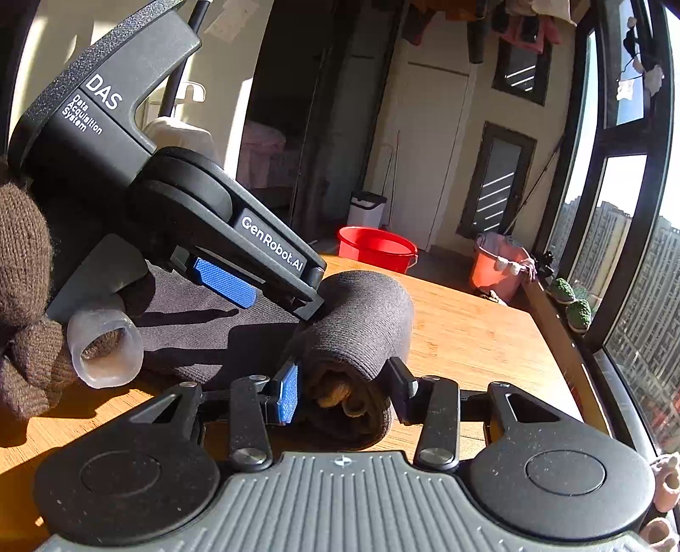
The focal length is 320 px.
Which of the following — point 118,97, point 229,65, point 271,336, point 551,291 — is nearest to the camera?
point 118,97

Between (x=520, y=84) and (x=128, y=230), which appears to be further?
(x=520, y=84)

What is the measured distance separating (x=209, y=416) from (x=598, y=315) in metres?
1.433

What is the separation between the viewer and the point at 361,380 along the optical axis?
0.119 meters

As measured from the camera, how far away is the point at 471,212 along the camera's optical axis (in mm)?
2374

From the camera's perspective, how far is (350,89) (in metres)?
1.762

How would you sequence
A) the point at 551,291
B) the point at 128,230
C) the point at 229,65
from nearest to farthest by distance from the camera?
the point at 128,230 < the point at 229,65 < the point at 551,291

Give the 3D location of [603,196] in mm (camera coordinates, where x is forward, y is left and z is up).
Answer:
(1287, -1465, 517)

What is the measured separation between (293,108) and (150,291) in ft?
6.372

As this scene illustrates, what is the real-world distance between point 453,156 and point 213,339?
97.91 inches

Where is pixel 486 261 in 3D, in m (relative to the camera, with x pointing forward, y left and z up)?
(1.865, -0.902, 0.171)

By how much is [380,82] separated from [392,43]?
0.396 meters

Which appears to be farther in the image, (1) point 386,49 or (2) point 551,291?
(1) point 386,49

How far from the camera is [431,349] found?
28.9 cm

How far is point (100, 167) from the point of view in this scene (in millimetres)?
73

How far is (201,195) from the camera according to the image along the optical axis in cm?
8.7

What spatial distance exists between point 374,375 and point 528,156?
2.615 m

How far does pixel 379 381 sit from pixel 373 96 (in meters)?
2.557

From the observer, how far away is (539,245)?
2160 mm

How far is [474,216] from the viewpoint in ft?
7.789

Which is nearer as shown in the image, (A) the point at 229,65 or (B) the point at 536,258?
(A) the point at 229,65

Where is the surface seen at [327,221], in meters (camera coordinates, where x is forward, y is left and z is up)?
(2.281, 0.121, 0.484)

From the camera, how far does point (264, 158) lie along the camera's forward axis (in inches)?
82.85
